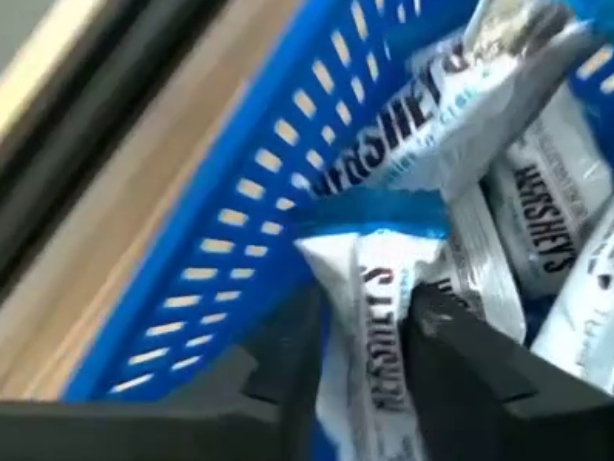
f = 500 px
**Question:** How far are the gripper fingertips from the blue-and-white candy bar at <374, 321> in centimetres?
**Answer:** 1.4cm

